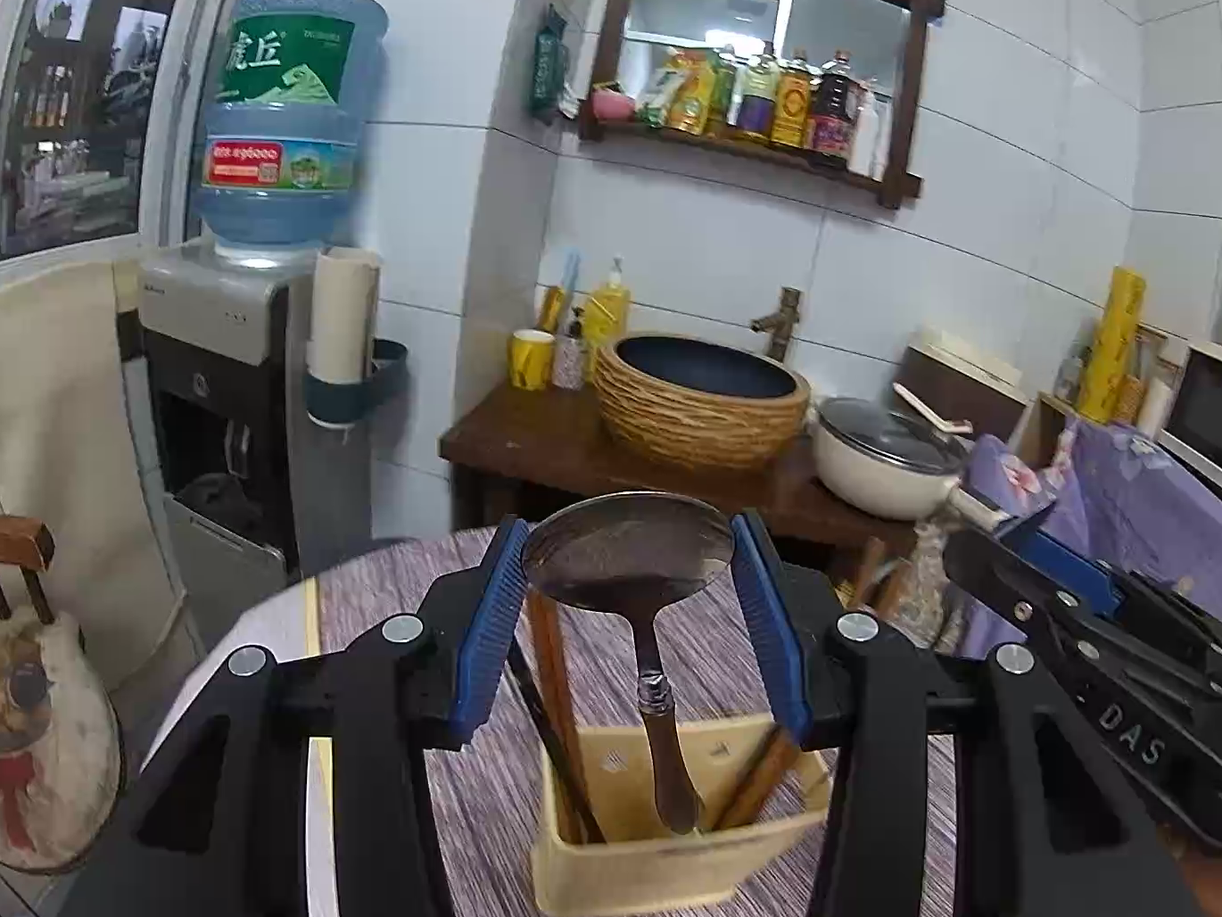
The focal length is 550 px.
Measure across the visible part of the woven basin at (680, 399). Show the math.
Physical size ≈ 34.1 cm
Edges: (595, 378), (799, 429)
Apparent size = √((799 - 595)² + (429 - 378)²) = 210 px
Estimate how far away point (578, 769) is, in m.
0.219
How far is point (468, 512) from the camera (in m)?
0.953
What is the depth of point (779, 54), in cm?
97.2
